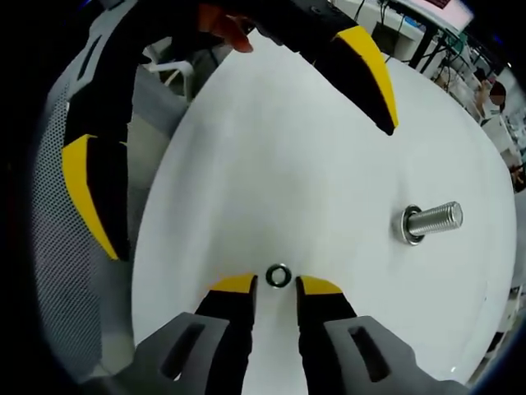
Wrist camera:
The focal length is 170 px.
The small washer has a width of 1.9cm.
